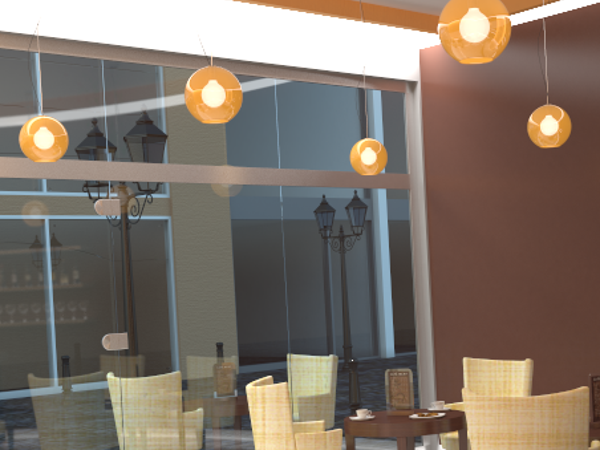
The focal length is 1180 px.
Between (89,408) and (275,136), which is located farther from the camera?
(275,136)

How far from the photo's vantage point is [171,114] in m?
9.35

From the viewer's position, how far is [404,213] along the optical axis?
10.9m

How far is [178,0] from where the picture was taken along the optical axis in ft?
30.4

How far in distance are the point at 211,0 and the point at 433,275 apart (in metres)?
3.33

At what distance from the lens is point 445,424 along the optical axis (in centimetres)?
791

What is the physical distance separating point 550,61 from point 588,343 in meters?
2.38

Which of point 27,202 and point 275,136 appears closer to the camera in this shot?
point 27,202

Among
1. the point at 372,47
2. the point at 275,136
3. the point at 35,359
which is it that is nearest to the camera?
the point at 35,359

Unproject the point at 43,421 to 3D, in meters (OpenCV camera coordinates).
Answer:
(-1.82, 1.40, 8.43)

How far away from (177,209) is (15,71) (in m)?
1.61

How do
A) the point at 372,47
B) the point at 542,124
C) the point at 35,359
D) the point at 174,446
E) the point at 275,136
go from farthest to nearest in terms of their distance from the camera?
the point at 372,47, the point at 275,136, the point at 174,446, the point at 35,359, the point at 542,124

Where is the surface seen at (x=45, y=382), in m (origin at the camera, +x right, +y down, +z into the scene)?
(-1.80, 1.13, 8.46)

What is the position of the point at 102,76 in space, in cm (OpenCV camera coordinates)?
(-145, -109, 898)

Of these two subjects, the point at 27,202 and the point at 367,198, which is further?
the point at 367,198

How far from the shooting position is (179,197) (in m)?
9.33

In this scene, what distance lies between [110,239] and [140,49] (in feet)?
4.84

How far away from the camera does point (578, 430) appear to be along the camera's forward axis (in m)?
6.09

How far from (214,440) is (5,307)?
6.70ft

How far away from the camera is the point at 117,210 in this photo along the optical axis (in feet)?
29.4

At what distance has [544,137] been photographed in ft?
25.9

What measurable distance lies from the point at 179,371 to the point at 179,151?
1711 millimetres

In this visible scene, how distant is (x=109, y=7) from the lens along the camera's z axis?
8.96 metres
